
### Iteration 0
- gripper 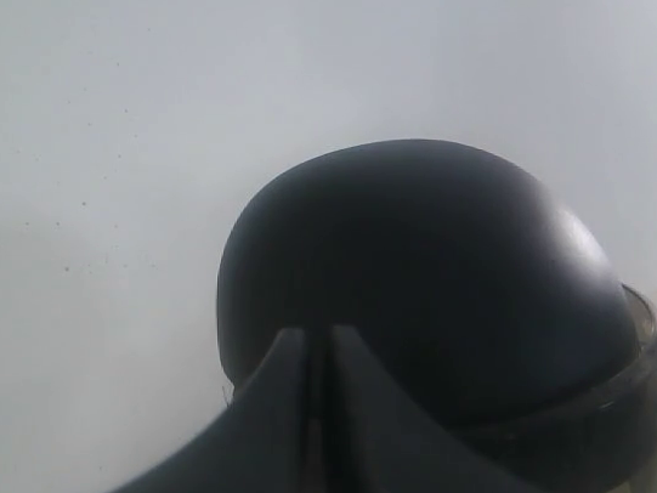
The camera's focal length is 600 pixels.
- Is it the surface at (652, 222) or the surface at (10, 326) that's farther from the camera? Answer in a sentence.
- The surface at (652, 222) is the more distant one.

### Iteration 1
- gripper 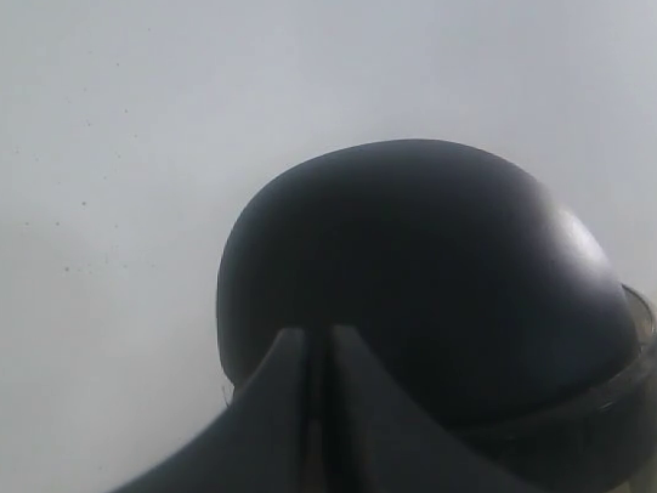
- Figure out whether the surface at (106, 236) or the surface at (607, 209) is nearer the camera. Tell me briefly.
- Going with the surface at (106, 236).
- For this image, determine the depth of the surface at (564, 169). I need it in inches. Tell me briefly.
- Roughly 37 inches.
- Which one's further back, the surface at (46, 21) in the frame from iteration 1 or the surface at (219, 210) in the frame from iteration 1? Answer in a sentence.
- The surface at (219, 210) in the frame from iteration 1 is farther.
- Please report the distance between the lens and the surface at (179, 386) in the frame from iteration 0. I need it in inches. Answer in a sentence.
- It's about 27 inches away.
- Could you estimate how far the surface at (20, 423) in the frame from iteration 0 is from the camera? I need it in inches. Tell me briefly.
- 23 inches or so.
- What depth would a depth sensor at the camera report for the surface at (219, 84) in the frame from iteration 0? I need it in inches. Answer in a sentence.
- I'd say 25 inches.
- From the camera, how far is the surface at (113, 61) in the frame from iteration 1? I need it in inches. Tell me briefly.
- Somewhere near 22 inches.
